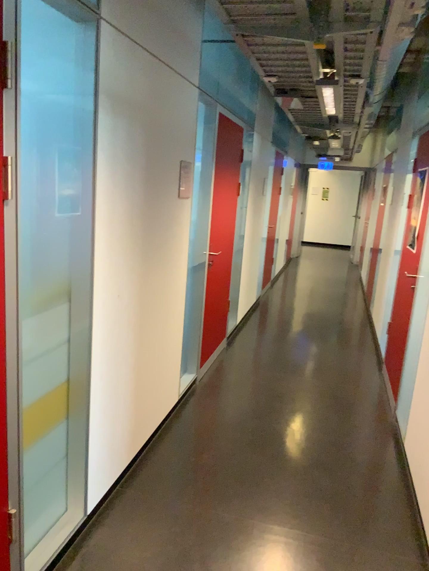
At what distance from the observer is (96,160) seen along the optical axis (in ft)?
6.11

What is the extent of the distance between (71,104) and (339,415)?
9.10 feet

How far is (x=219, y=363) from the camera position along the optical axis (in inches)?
170

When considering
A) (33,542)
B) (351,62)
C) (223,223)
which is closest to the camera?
(33,542)

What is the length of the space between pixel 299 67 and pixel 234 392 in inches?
92.9

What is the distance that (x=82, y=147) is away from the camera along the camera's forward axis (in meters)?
1.82

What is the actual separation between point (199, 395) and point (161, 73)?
2.32 metres

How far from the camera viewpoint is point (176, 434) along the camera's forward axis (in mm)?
3043

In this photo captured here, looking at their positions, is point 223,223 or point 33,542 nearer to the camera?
point 33,542

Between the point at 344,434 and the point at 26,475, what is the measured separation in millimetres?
2090

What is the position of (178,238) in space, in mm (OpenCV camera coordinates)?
(-220, -257, 3006)

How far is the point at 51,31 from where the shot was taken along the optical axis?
1.62m

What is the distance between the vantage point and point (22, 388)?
5.31ft

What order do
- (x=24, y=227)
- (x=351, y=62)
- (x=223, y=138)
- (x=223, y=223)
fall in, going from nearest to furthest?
(x=24, y=227), (x=351, y=62), (x=223, y=138), (x=223, y=223)

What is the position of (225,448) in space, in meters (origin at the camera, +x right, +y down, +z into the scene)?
(0.07, 1.04, 2.93)

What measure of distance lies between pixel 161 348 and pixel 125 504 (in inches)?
35.0

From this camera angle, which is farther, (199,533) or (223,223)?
(223,223)

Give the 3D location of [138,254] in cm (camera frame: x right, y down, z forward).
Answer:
(-38, -13, 239)

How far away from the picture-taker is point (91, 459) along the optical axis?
7.04ft

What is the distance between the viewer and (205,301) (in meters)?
3.98

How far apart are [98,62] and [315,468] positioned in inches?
93.9

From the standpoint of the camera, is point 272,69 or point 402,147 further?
point 402,147

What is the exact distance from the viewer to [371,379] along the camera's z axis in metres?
4.22
